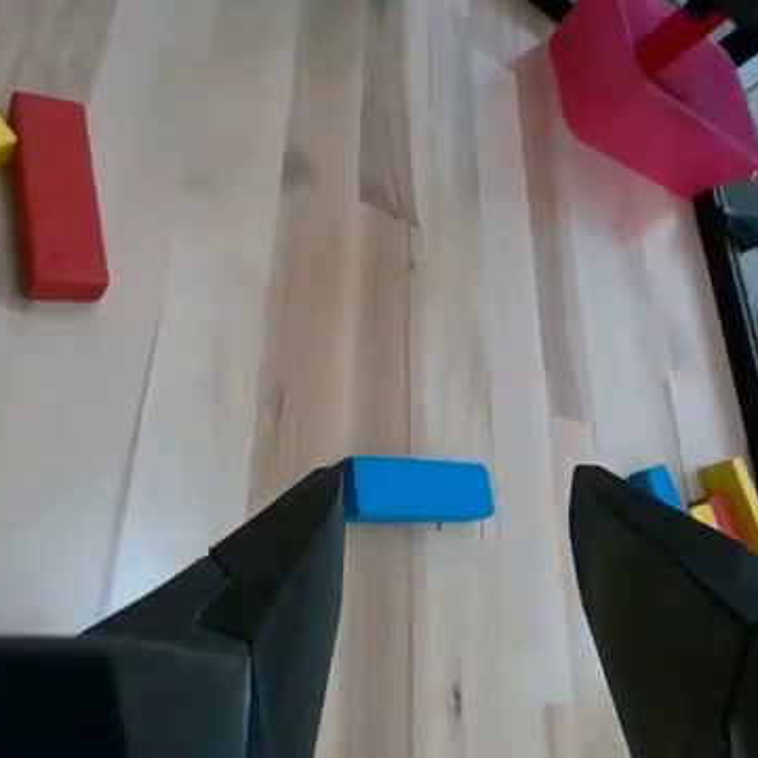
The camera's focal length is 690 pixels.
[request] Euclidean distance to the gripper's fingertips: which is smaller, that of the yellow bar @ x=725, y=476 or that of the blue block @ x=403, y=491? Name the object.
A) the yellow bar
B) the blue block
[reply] B
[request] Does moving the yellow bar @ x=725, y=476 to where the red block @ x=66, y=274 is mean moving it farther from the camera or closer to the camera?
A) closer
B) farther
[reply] A
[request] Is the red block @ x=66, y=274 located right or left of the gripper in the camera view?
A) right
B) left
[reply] B
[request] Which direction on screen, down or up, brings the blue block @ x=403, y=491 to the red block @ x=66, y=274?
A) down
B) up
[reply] B
